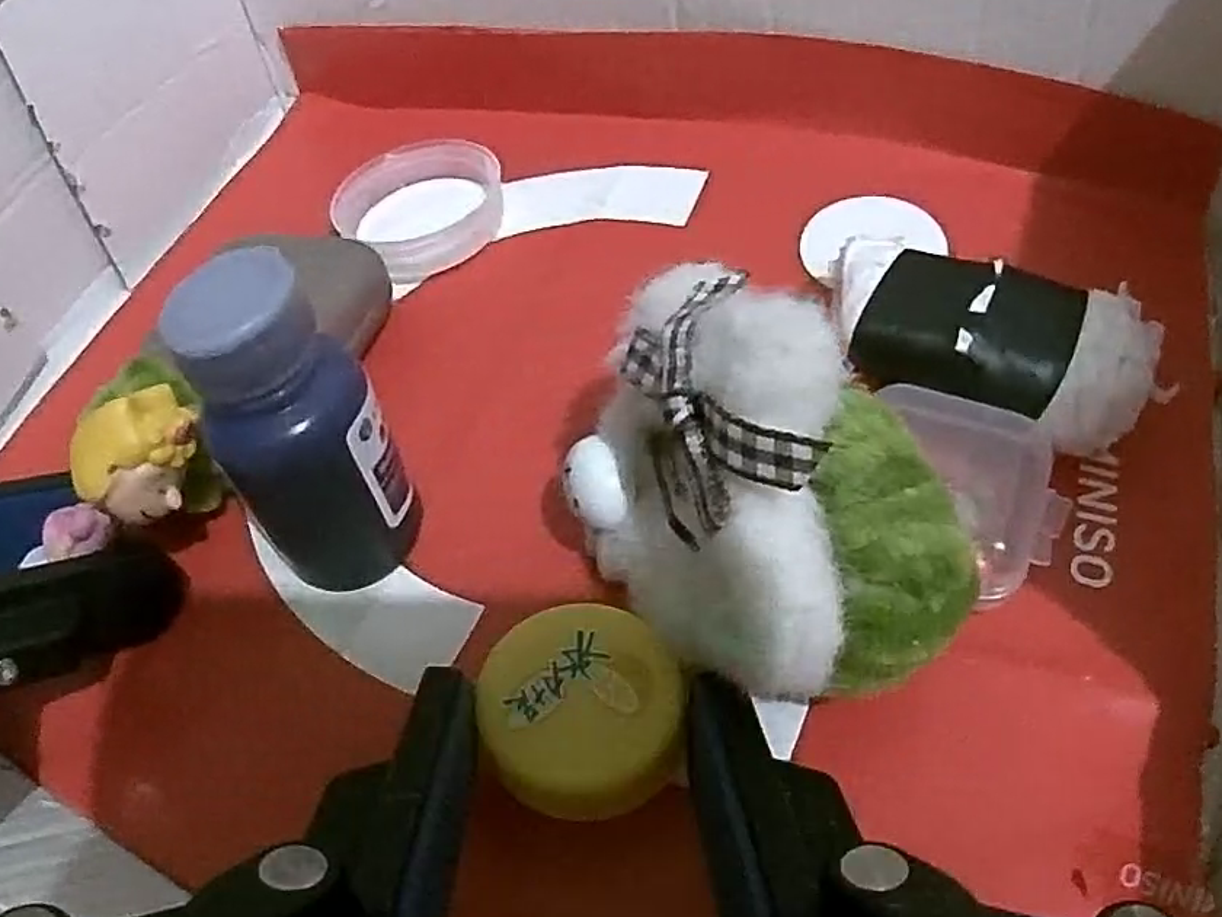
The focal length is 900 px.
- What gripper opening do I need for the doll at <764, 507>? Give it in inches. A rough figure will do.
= 2
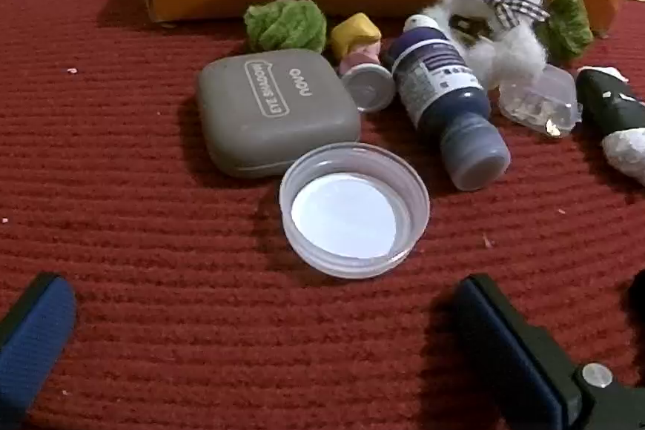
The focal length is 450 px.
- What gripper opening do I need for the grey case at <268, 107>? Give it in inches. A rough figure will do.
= 2
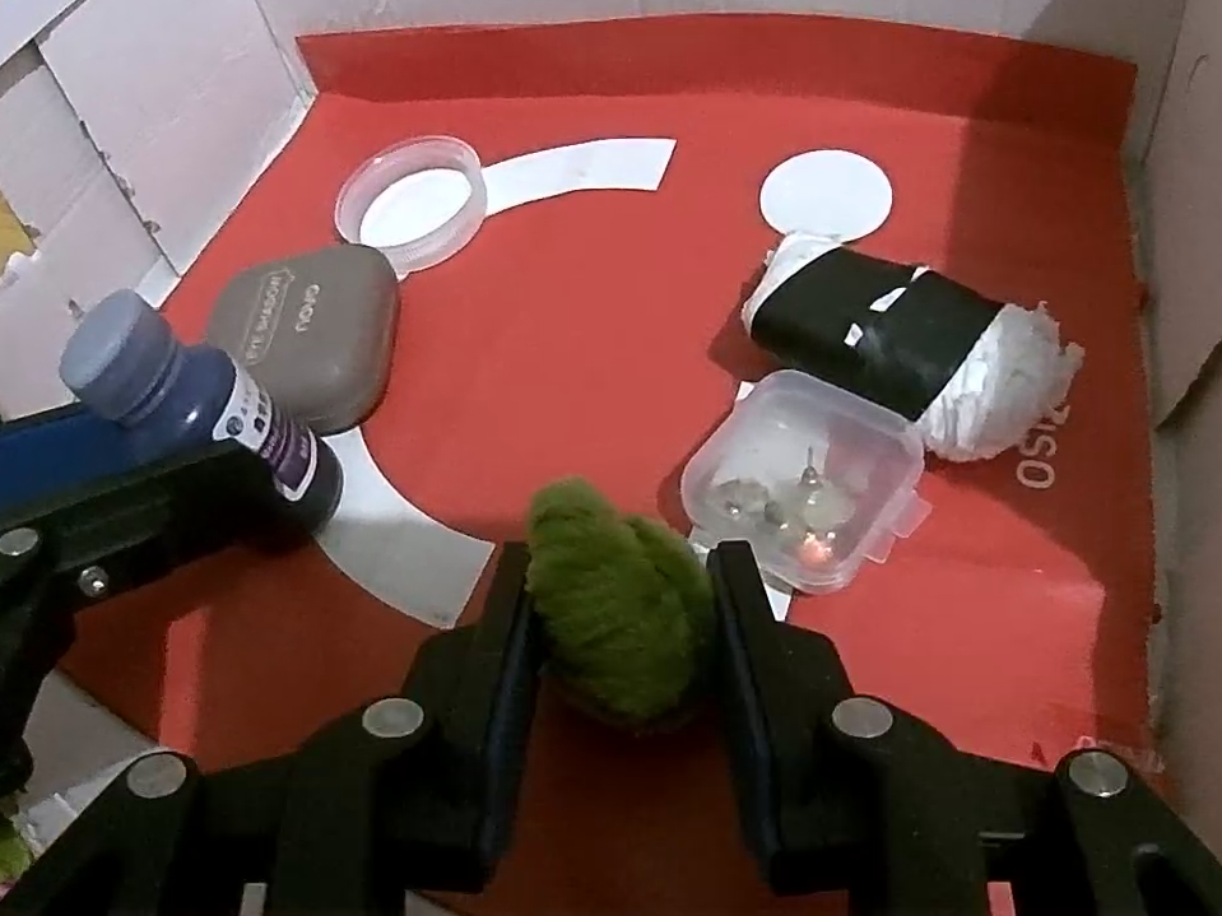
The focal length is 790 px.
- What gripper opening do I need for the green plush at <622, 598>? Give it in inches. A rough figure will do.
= 1
